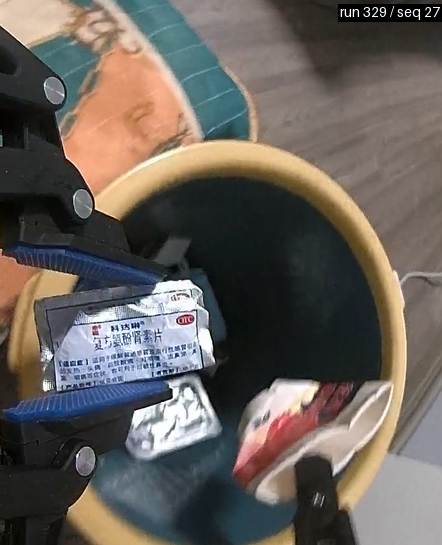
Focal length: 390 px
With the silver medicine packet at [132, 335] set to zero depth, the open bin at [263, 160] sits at 94 mm.
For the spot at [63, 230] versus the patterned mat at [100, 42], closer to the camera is the spot at [63, 230].
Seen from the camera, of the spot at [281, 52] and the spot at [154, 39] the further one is the spot at [281, 52].
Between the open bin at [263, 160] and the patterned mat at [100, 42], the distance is 122 mm.
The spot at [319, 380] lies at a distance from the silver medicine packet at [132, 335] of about 233 mm.
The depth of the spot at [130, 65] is 197 mm.
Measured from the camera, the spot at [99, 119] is 191 mm away.
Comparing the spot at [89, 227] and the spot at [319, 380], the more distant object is the spot at [319, 380].
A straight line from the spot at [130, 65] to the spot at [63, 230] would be 163 mm long.
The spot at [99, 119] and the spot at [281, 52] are 547 mm apart.
